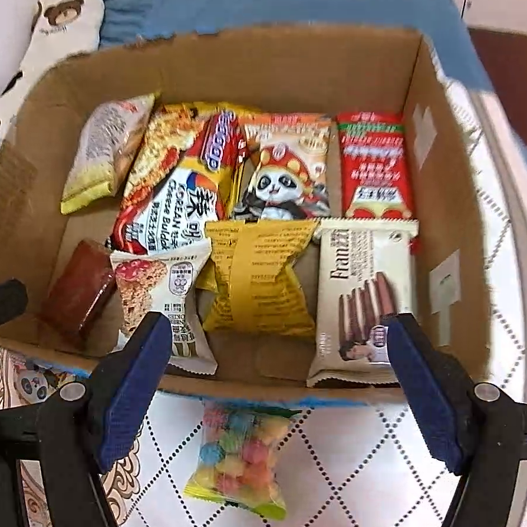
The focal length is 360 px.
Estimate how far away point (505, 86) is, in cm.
132.0
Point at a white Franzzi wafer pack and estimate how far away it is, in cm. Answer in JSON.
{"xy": [366, 294], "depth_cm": 23.2}
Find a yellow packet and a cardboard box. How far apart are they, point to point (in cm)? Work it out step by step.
Yellow packet: pixel (260, 276), depth ≈ 23.2 cm
Cardboard box: pixel (4, 200), depth ≈ 24.3 cm
Difference across the image ≈ 22.7 cm
Depth difference = 24.3 − 23.2 = 1.1 cm
Distance = √(difference across the image² + depth difference²) = √(22.7² + 1.1²) = 22.7 cm
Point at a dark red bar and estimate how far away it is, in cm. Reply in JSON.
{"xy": [78, 288], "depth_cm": 27.2}
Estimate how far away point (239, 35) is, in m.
0.261
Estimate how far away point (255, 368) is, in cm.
24.7
